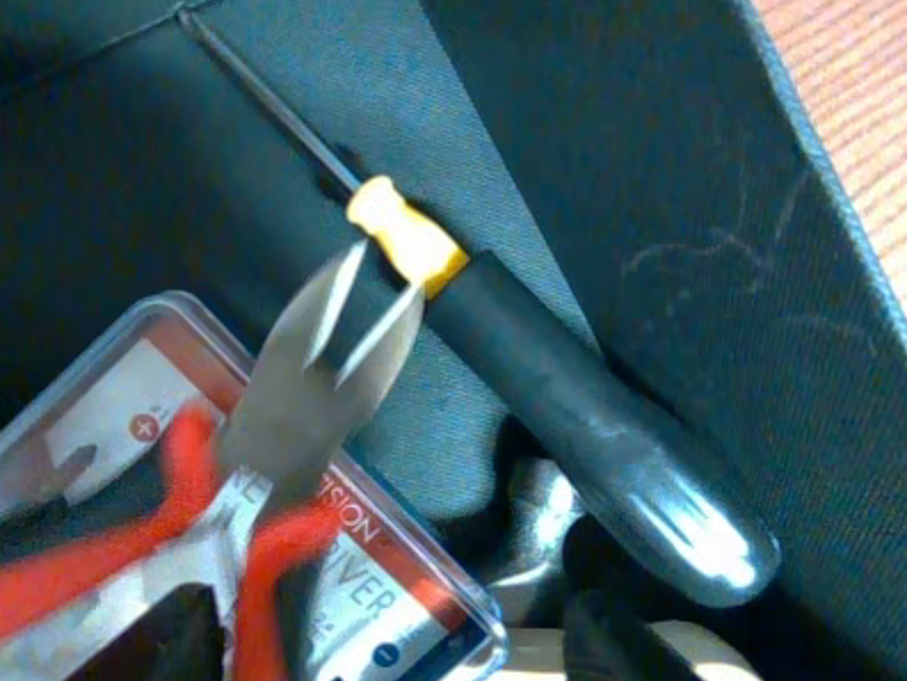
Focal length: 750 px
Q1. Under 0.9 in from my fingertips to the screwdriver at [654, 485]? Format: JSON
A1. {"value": false}

